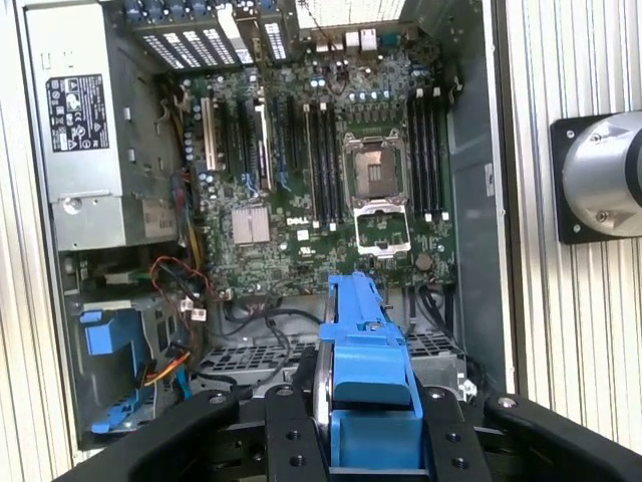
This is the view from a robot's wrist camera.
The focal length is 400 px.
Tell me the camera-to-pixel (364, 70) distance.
around 48.0 cm
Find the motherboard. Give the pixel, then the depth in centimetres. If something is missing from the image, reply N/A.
(321, 171), 48.8 cm
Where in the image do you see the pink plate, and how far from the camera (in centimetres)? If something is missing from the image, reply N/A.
N/A
